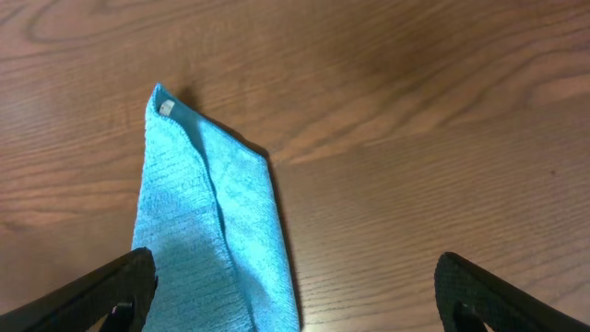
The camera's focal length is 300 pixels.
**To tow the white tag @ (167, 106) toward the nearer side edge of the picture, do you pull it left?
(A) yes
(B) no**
A

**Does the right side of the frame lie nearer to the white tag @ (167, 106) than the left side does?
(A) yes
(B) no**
B

